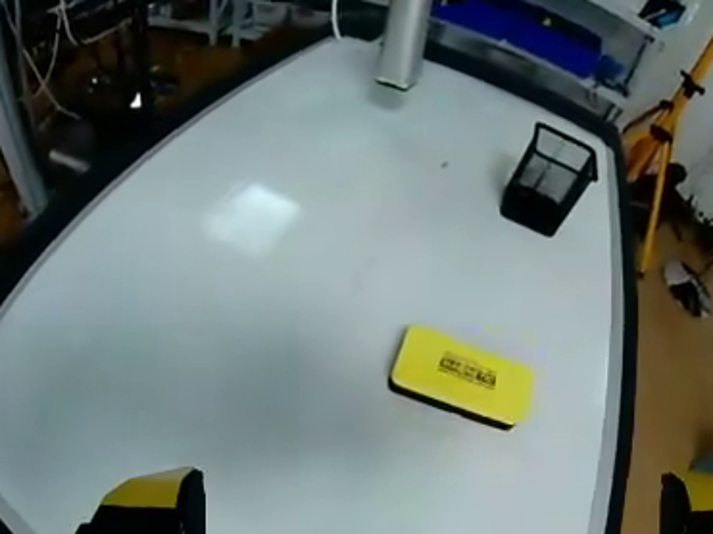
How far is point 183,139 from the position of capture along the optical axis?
46.8 centimetres

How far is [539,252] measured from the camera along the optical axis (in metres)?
0.418

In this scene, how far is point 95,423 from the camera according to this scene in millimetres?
253

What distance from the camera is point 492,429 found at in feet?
0.938

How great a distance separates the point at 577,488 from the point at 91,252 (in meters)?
0.498

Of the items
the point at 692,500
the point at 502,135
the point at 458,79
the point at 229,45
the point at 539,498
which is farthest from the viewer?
the point at 229,45

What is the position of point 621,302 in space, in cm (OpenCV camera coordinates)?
(29.9, 3.6, 38.9)

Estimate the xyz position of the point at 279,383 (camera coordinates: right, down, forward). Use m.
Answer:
(-0.060, 0.086, 0.295)

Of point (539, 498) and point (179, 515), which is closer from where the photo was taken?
point (179, 515)

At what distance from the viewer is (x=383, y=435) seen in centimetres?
27.8

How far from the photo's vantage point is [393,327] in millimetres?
337

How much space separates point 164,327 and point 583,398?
372 mm

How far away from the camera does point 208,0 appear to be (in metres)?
2.269

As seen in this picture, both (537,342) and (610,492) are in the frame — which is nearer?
(610,492)

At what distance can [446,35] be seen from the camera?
188.8cm

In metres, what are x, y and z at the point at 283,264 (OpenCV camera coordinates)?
(-0.067, -0.003, 0.365)

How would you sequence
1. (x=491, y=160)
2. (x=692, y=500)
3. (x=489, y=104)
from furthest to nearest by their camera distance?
(x=489, y=104) → (x=491, y=160) → (x=692, y=500)

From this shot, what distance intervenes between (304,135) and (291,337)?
281mm

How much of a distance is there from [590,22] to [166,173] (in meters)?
2.287

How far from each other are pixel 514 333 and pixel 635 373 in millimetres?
146

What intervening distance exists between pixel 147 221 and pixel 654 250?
2.216m

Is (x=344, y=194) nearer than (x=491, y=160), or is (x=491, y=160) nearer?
(x=344, y=194)

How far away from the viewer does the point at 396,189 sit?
449 millimetres
